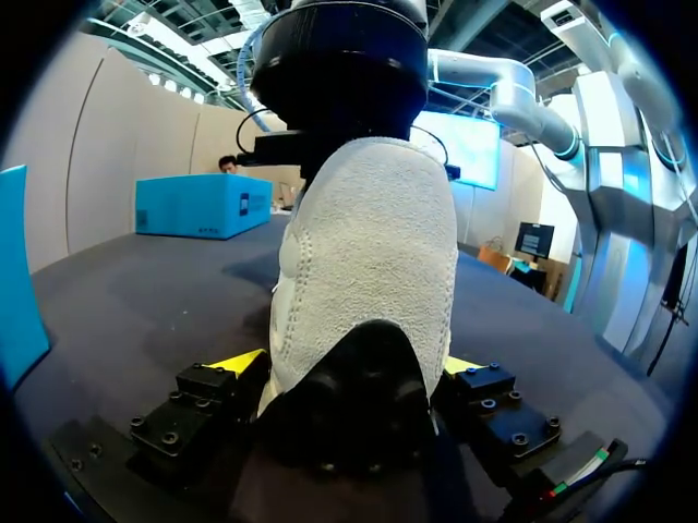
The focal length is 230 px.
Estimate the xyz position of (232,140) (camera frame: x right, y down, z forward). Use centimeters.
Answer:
(-131.1, -146.5, 212.5)

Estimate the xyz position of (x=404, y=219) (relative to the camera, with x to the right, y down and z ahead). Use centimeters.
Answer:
(1.9, -1.6, 7.4)

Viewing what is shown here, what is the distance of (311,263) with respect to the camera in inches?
2.93

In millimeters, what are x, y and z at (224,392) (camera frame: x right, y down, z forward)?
(-41, 42, 61)

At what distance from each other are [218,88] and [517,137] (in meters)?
5.711

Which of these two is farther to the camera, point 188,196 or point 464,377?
point 188,196

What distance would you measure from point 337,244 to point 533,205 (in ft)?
10.541

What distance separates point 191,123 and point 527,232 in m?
3.862

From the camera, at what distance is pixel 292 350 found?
0.072m

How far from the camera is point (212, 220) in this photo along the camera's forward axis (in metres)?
0.423

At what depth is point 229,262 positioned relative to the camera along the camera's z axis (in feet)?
1.022

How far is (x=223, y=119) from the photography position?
6.299 feet

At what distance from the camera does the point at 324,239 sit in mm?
75

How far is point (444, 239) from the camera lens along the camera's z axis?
7.7 cm

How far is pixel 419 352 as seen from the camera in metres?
0.070

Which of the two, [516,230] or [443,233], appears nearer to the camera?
[443,233]

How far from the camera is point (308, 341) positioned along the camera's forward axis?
0.071 meters

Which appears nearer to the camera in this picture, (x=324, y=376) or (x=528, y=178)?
(x=324, y=376)

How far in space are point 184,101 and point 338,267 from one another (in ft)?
8.753

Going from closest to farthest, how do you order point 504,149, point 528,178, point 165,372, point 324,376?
point 324,376, point 165,372, point 504,149, point 528,178

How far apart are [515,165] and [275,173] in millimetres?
2769

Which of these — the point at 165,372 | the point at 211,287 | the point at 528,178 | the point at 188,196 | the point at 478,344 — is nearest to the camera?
the point at 165,372

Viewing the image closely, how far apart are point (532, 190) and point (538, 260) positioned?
935mm
